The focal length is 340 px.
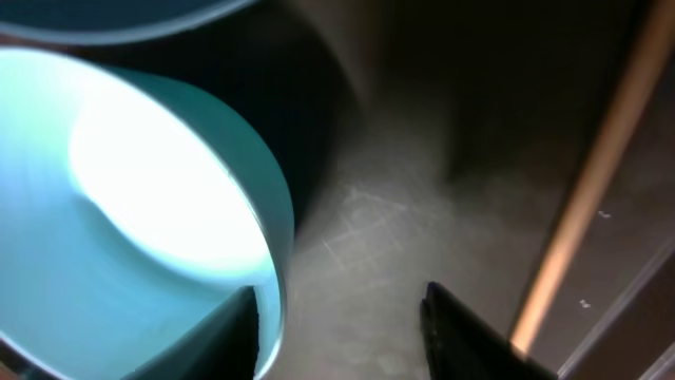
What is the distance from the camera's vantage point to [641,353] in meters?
0.128

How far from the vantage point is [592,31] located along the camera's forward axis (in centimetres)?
9.3

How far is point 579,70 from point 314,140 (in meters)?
0.082

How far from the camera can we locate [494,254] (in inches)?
4.92

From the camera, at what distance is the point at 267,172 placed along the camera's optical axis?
0.109 metres

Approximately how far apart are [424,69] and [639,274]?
4.07 inches

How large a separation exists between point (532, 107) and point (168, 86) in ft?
0.360

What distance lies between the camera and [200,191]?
0.432 ft

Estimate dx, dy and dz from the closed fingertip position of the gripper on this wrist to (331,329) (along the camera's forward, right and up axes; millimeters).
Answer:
(60, -1, -29)

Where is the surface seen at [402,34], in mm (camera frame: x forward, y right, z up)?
(102, 20, 46)

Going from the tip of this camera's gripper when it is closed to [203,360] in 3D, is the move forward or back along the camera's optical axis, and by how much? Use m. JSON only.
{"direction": "back", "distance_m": 0.037}

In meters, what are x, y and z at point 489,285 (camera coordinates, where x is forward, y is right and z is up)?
(0.130, 0.059, -0.037)

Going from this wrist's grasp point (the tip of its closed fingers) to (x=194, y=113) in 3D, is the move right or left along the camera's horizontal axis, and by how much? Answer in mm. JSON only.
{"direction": "left", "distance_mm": 37}

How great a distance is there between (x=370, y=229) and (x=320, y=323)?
0.180 feet

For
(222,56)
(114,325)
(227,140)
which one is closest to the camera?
(227,140)

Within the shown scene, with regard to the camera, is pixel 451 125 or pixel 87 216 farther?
pixel 87 216

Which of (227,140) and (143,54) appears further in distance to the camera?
(143,54)

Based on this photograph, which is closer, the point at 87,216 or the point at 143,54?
the point at 143,54

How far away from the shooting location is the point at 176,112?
0.084 meters

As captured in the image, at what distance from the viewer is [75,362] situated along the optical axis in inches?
4.85

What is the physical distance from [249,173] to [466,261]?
8.6cm

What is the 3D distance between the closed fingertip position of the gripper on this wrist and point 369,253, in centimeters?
4.3

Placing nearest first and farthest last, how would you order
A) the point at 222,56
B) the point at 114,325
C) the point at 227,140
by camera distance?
the point at 227,140 < the point at 222,56 < the point at 114,325

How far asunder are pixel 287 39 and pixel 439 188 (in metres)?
0.071

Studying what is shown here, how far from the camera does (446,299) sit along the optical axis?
82mm

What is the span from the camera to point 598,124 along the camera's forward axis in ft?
0.333

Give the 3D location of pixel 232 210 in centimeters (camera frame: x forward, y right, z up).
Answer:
(13.5, -4.0, -0.9)
